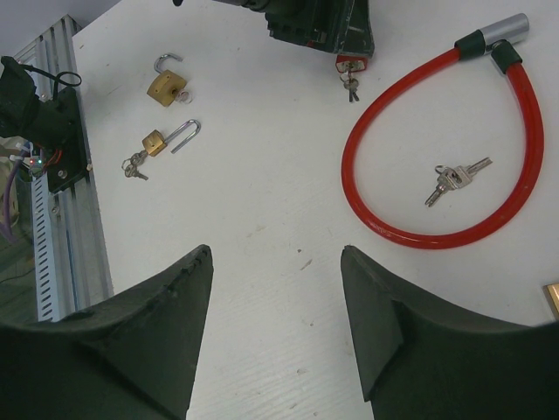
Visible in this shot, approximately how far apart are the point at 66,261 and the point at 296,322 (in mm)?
341

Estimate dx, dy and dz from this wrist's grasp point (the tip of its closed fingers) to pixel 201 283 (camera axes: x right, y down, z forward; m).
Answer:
(-0.028, 0.009, -0.024)

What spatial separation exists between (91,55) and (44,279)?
39.8cm

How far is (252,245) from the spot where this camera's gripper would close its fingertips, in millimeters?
220

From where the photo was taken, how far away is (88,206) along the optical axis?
48.4 centimetres

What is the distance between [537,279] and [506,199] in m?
0.07

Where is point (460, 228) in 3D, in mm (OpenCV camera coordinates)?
(159, 15, 300)

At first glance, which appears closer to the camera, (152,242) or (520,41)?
(520,41)

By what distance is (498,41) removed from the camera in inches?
12.77

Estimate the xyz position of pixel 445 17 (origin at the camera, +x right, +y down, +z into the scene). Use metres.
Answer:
(0.183, -0.215, 0.373)

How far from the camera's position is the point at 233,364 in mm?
333

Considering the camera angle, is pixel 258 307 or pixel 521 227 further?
pixel 258 307

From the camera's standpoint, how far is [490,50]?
1.093 feet

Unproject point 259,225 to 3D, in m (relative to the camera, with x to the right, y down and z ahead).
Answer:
(-0.023, 0.014, 0.372)

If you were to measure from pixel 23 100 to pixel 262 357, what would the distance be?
46.1 cm

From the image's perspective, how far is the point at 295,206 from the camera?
0.36m

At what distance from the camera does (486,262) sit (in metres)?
0.28

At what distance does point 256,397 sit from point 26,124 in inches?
18.70

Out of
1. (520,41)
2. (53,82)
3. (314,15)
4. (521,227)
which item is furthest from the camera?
(53,82)

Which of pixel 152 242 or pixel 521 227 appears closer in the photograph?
pixel 521 227

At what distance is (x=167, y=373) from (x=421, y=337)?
6.4 centimetres

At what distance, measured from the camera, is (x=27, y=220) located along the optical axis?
1.753 ft

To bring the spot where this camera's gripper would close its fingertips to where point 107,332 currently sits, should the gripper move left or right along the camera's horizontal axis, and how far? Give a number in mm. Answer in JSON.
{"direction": "left", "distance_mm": 28}

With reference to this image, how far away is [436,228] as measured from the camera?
30.7 cm

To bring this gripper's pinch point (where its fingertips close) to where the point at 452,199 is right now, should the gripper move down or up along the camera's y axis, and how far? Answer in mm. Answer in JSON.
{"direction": "up", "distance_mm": 29}

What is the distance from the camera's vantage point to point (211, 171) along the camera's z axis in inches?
16.53

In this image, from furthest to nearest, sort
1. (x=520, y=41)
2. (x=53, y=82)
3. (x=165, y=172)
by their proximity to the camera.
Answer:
(x=53, y=82) > (x=165, y=172) > (x=520, y=41)
